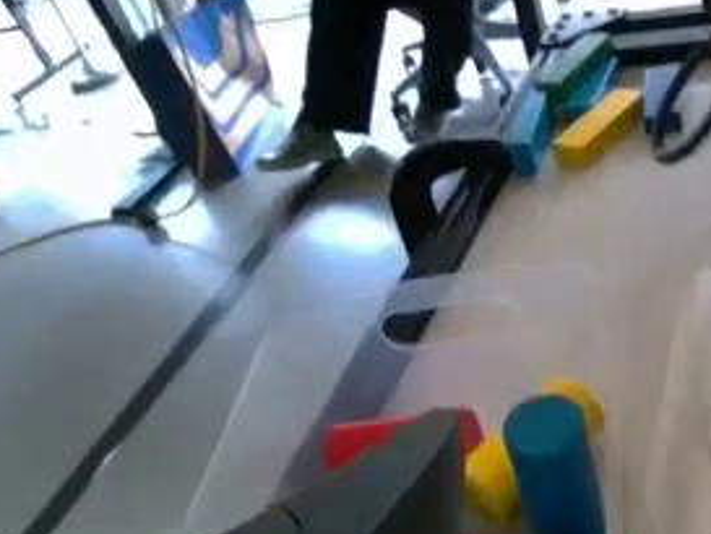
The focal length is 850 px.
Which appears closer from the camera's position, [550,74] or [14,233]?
[550,74]

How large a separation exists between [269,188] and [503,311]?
92.99 inches

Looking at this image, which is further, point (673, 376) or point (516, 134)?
point (516, 134)

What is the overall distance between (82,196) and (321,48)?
1.161 metres

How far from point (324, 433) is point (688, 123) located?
1.066ft

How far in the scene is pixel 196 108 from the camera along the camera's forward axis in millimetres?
2817

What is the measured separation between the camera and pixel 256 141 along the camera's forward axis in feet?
9.917

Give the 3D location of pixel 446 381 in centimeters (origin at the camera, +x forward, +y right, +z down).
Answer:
(41.5, 4.6, 5.7)

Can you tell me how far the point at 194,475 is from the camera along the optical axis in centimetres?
181.9

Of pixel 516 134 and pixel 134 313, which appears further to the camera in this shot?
pixel 134 313

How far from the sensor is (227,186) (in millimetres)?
2883

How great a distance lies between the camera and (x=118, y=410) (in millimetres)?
2105

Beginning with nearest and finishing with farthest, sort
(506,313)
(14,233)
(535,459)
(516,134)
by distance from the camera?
(535,459) → (506,313) → (516,134) → (14,233)

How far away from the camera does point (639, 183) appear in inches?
19.50

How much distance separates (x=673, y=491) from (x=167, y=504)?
159.2 centimetres

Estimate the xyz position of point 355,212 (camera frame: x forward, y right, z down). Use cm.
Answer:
(248.0, 1.2, -15.5)

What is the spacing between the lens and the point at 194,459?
1864mm

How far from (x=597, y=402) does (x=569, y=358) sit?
0.169 feet

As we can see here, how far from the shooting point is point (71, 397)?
221.6cm

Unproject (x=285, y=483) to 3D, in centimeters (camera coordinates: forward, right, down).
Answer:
(35.9, -2.7, 9.0)

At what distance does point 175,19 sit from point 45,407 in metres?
1.241

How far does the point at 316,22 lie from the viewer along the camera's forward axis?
8.127 feet

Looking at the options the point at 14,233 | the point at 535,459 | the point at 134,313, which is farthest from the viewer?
the point at 14,233
